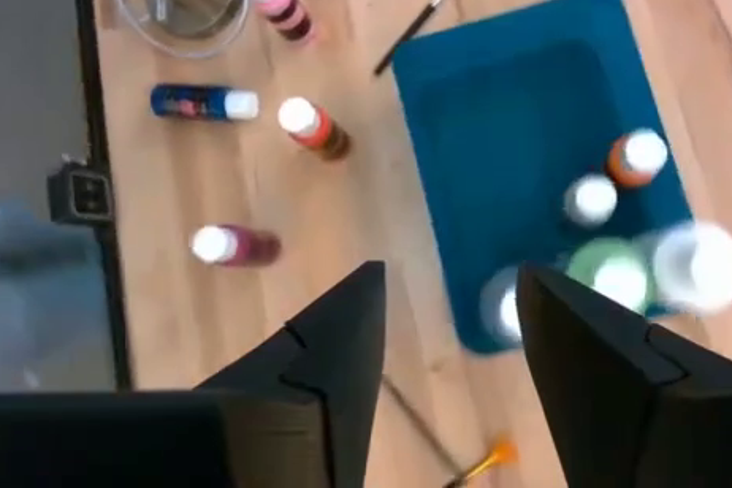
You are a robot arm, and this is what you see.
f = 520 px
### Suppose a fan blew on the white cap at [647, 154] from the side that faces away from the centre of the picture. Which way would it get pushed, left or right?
Left.

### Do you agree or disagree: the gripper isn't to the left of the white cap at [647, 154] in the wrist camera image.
Disagree.

